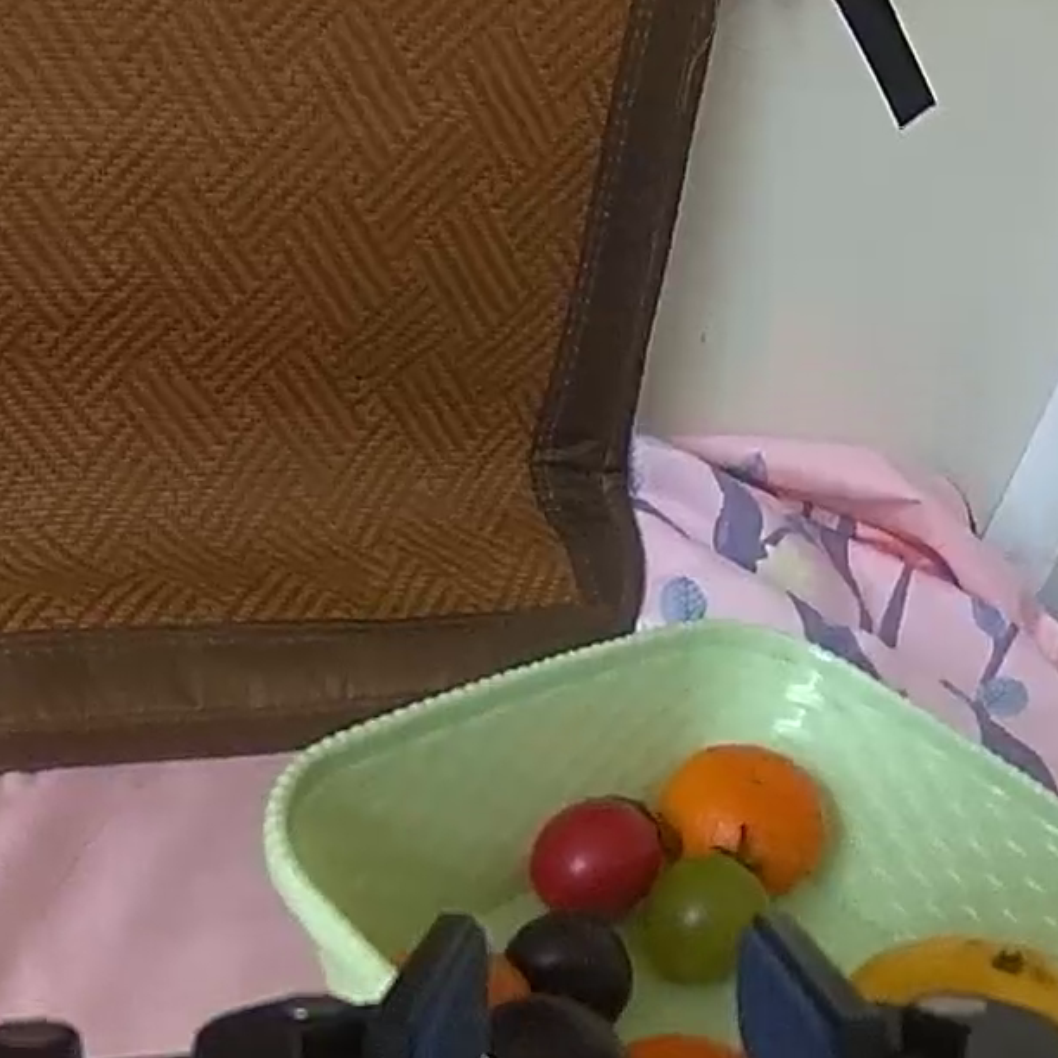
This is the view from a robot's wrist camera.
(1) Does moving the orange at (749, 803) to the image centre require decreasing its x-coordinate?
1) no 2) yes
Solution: 2)
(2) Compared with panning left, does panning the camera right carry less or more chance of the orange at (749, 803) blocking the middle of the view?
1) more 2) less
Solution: 1)
